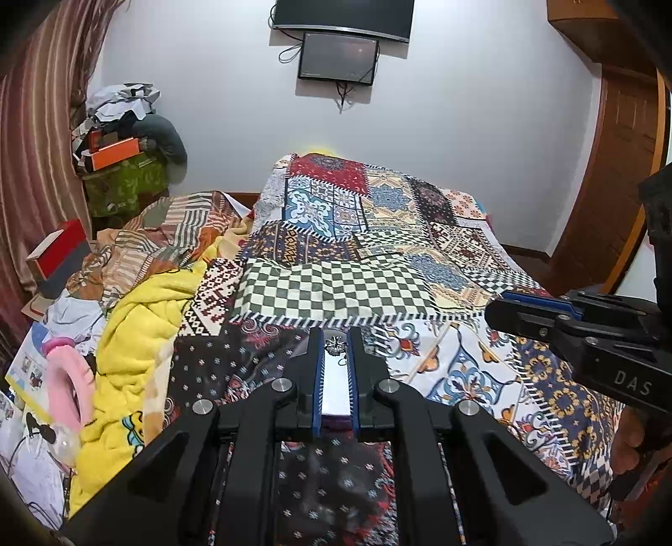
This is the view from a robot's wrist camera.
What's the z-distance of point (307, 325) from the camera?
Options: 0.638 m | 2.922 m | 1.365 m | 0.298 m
0.298 m
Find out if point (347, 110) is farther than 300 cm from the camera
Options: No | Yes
No
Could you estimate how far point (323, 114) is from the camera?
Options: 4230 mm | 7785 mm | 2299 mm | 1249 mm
1249 mm
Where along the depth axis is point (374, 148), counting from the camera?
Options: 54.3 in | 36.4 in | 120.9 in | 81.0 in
54.3 in
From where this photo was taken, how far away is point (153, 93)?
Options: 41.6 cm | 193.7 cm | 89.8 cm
89.8 cm
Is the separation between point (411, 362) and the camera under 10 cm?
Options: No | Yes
No
